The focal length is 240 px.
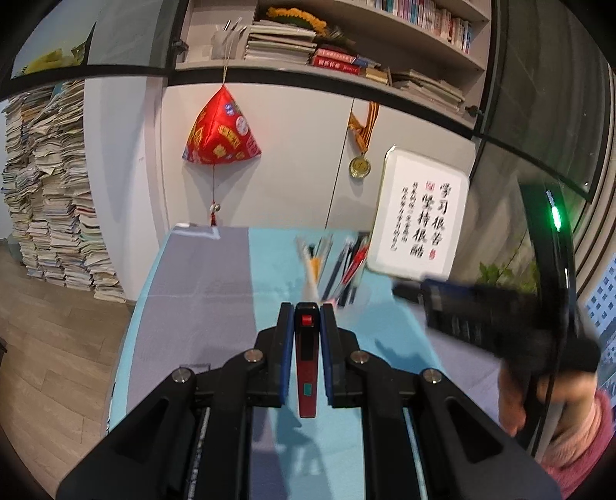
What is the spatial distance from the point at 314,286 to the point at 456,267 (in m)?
0.934

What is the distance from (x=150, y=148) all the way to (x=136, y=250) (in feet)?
1.095

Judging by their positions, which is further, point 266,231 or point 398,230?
point 266,231

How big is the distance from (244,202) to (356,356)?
65.7 cm

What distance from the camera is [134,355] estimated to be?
0.695 ft

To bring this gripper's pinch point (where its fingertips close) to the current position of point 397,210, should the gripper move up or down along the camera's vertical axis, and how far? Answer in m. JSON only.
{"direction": "up", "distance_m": 0.111}

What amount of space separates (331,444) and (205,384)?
206 millimetres

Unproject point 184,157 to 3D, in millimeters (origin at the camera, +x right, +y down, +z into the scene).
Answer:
(-333, -250, 528)

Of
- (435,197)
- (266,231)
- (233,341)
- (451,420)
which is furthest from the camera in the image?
(266,231)

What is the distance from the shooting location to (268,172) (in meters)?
0.631

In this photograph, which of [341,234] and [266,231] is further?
[341,234]

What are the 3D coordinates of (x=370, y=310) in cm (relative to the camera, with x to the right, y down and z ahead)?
(9.6, 9.3, 35.8)

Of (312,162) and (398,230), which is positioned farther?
(312,162)

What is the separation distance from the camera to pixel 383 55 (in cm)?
63.8

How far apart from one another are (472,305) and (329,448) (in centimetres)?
20.0

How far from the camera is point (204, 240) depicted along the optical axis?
42.5 cm

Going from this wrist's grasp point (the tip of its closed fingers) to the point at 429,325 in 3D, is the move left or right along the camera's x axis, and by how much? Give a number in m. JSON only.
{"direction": "right", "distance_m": 0.071}

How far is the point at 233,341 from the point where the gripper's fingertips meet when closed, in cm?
18.9

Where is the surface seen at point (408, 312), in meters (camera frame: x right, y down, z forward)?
(0.166, 0.103, 0.364)

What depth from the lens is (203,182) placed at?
60.8 centimetres

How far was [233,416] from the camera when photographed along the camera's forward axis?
4.8cm

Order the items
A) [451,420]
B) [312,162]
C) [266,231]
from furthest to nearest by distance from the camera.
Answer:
[312,162] → [266,231] → [451,420]

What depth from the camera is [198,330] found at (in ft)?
0.889

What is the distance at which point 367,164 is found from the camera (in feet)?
2.129

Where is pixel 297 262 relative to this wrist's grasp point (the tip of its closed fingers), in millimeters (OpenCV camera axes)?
(-21, -14, 294)

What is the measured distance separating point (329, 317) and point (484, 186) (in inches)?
38.83

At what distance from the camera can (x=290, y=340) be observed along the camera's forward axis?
9.1cm
